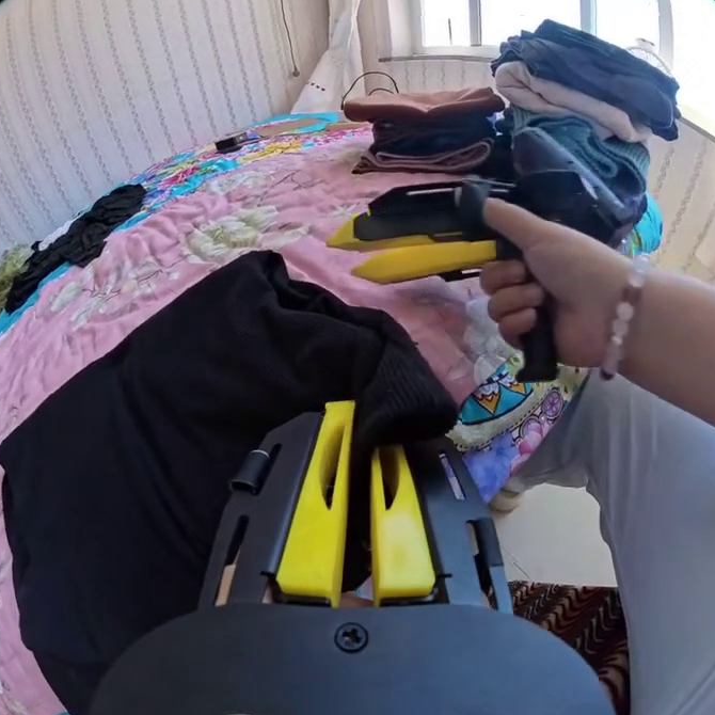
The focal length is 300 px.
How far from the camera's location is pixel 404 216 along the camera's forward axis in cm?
20.3

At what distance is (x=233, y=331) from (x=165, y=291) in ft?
0.782

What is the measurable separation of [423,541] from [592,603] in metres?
0.368

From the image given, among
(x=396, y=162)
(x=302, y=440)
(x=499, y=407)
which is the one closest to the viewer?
(x=302, y=440)

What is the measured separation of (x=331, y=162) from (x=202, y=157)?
82.6 centimetres

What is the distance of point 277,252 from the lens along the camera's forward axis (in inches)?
14.26

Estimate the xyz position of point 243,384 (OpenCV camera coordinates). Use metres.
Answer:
(-0.082, 0.018, 0.208)

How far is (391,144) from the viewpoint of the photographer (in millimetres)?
531

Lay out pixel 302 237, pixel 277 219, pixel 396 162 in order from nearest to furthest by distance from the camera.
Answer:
pixel 302 237, pixel 277 219, pixel 396 162

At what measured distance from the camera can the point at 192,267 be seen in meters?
0.410

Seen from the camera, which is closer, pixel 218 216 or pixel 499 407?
pixel 499 407

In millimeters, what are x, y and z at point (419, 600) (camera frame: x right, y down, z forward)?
(14, 54, 52)

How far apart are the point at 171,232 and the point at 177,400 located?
1.488 feet

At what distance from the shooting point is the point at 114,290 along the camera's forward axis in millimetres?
410

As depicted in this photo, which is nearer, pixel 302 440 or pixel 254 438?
pixel 302 440

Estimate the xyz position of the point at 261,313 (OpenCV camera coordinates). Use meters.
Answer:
(-0.078, -0.037, 0.238)

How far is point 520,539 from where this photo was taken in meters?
0.584

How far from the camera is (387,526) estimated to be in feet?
0.223

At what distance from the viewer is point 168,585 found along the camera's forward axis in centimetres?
14.2

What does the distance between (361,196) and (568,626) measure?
0.667 metres

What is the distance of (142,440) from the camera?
0.658 ft

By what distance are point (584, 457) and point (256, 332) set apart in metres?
0.354

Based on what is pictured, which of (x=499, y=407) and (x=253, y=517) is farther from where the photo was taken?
(x=499, y=407)
